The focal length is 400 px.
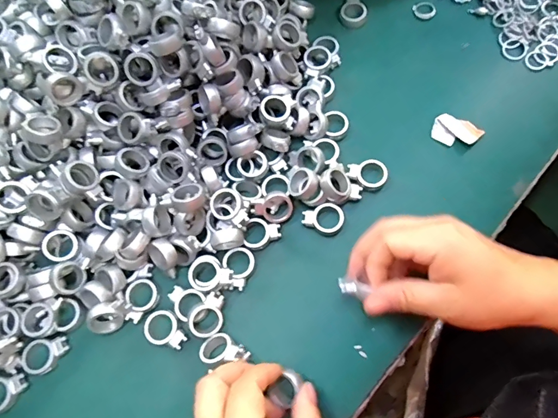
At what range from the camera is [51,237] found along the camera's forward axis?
33.7cm

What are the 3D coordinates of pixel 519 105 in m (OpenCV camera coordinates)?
(0.216, -0.094, 0.354)

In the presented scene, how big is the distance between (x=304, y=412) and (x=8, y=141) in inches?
12.22

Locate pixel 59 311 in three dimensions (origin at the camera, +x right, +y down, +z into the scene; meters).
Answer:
(-0.174, 0.082, 0.327)

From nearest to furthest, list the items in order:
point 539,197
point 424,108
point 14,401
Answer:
point 14,401 < point 424,108 < point 539,197

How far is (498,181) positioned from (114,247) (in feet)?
1.056

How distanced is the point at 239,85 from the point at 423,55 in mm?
186

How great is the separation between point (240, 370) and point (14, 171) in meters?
0.238

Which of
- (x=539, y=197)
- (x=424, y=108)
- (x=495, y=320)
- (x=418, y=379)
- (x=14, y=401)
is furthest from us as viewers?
(x=539, y=197)

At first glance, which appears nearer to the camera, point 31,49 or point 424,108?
point 31,49

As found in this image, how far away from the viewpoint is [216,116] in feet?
1.145

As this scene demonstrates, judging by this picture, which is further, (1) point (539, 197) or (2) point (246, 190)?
(1) point (539, 197)

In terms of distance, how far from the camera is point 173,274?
1.089 ft

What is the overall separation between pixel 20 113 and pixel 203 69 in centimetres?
15.2

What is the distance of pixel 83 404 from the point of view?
0.314 metres

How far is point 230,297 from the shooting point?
0.324 meters

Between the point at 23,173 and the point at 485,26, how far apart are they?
1.441 ft

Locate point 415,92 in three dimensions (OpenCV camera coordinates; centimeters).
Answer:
(13.0, -11.2, 37.9)

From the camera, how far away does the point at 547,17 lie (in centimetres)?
37.6

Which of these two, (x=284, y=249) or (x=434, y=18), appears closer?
(x=284, y=249)

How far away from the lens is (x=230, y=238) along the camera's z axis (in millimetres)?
316

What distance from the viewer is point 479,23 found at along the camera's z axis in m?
0.388

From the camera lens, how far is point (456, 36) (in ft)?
1.259
